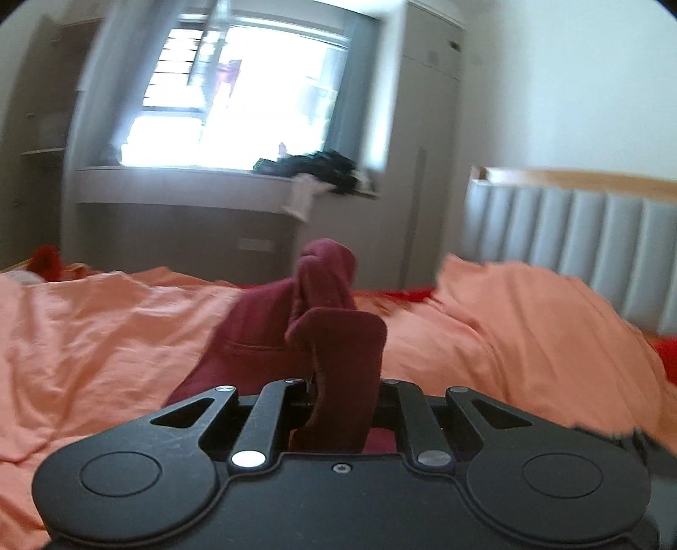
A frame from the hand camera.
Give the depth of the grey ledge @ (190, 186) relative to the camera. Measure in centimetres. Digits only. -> 149.2
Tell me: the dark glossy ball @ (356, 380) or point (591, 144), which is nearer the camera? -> not in frame
